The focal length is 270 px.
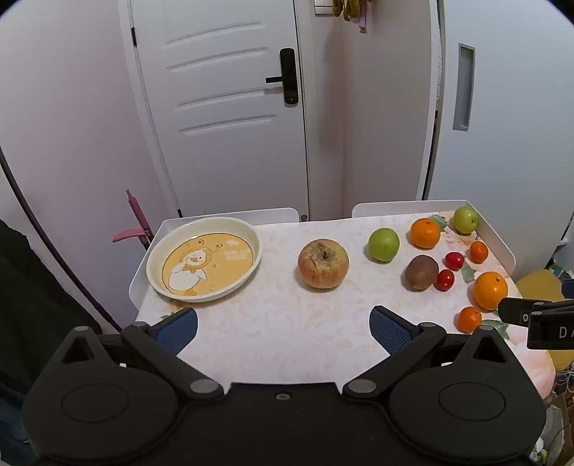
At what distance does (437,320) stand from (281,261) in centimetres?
26.3

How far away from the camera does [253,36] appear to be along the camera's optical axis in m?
0.91

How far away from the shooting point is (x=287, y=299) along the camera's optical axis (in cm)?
38.3

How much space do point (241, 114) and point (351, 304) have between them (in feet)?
3.64

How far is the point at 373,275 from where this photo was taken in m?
0.40

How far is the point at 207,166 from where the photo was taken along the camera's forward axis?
1.33 meters

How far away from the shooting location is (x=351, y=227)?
1.638 feet

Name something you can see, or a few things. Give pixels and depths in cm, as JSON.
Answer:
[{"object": "big apple", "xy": [323, 263], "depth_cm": 35.8}, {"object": "bare plate", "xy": [157, 251], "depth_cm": 44.2}]

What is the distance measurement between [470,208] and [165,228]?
615mm

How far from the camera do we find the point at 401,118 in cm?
56.3

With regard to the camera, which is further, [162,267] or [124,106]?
[124,106]

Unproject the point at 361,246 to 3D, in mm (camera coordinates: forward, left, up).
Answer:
(456, -133, 3)

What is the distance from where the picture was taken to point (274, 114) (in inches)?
45.82

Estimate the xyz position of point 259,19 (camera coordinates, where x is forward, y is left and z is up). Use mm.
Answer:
(851, 110, 1007)

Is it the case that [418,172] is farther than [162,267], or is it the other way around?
[418,172]

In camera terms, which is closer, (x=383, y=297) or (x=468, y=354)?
(x=468, y=354)

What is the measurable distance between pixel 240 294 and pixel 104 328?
74.0 cm

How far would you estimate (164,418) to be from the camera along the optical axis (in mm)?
46
